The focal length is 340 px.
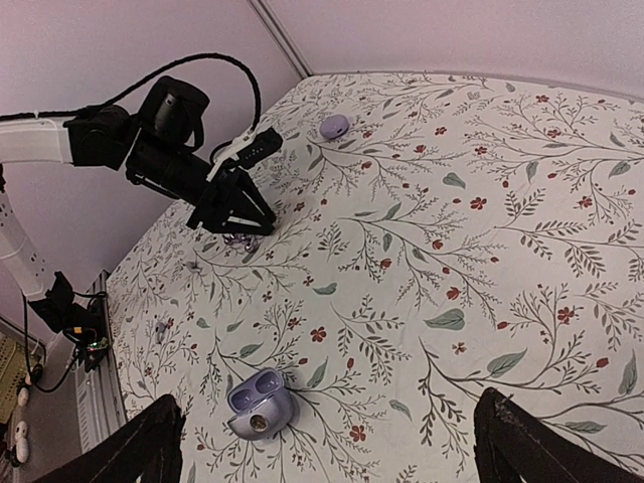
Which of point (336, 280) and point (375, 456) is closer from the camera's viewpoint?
point (375, 456)

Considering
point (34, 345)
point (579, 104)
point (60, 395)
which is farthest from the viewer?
point (34, 345)

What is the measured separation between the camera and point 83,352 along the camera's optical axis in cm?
52.3

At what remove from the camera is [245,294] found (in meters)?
0.404

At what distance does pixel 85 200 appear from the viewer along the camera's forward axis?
65.6 centimetres

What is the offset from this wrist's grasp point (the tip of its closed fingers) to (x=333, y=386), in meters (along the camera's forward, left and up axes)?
(0.180, -0.007, -0.072)

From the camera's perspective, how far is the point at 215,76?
0.734m

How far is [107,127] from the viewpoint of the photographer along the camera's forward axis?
1.055 ft

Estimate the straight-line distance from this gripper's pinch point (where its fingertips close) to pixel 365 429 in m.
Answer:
0.174

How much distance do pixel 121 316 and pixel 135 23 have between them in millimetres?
622

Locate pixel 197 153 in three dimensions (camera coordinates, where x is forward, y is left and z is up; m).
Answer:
(0.777, 0.304, 0.210)

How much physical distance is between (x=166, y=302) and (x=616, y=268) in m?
0.558

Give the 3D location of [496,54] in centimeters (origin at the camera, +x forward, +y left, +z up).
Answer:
(41.3, -25.7, 27.4)

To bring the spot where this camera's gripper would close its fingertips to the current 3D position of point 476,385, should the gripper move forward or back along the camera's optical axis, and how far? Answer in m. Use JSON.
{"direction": "forward", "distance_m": 0.122}

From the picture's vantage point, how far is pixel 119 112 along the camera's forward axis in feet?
1.164

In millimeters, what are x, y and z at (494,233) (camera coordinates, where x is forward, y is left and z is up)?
(283, -154, 6)

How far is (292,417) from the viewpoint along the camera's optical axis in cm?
27.2

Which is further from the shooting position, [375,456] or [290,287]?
[290,287]

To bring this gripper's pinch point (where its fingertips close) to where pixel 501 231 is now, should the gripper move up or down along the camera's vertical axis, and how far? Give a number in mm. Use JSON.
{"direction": "up", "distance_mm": 60}

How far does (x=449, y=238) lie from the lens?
1.003ft

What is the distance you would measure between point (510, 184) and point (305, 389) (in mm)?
276

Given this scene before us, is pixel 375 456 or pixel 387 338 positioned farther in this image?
pixel 387 338

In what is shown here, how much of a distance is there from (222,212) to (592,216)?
39.4cm

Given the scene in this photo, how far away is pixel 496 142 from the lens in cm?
34.8

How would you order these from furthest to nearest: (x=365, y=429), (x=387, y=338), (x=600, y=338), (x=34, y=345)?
(x=34, y=345), (x=387, y=338), (x=365, y=429), (x=600, y=338)

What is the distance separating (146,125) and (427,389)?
1.274 feet

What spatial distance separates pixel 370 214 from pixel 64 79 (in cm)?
70.1
